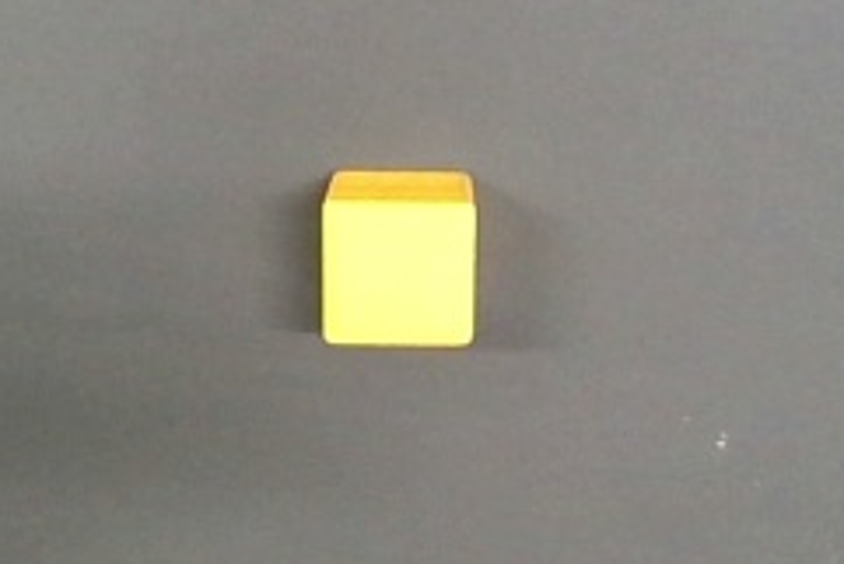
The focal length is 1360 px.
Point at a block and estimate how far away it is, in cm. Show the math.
Position in the image: (393, 225)
Opposite edges: (323, 259), (474, 259)
Span in the image = 474 - 323 = 151 px
True span ≈ 5.0 cm
Distance from the camera = focal length × true span / span in the image = 1360 × 5.0 / 151 = 45.0 cm
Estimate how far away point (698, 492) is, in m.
0.523
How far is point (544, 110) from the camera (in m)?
0.489
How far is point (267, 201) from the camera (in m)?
0.495
